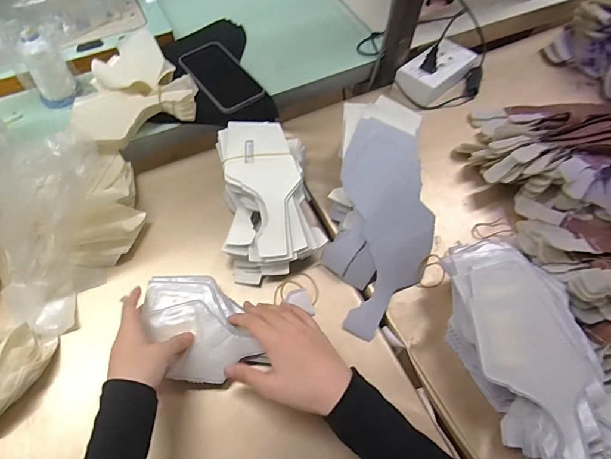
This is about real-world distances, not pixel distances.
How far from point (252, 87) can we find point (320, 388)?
1.505 ft

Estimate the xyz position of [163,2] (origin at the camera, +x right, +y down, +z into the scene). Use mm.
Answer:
(-275, -438, 744)

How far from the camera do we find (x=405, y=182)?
0.517 metres

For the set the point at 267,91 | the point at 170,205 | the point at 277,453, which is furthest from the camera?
the point at 267,91

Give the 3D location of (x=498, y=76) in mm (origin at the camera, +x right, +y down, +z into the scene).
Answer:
(326, -264, 741)

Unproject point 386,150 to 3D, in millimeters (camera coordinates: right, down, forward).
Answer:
(99, -100, 525)

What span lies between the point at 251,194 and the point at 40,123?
15.35 inches

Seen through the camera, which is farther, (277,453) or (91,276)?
(91,276)

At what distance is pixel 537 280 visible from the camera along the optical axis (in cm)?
44.3

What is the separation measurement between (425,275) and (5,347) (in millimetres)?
500

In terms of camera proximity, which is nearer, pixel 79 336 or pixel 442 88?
pixel 79 336

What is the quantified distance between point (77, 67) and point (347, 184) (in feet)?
1.583

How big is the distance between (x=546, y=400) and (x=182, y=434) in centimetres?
36.6

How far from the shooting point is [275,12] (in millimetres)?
757

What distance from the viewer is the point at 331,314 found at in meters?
0.499

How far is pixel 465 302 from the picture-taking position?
1.449 ft

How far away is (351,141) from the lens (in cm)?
54.0

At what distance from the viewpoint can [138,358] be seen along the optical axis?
36.6 cm

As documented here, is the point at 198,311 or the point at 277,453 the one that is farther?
the point at 198,311

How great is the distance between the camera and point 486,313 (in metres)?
0.431

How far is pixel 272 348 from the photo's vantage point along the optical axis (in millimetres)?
408

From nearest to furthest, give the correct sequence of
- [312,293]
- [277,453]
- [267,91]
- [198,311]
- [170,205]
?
[277,453]
[198,311]
[312,293]
[170,205]
[267,91]

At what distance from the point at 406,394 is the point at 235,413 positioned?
18.9cm
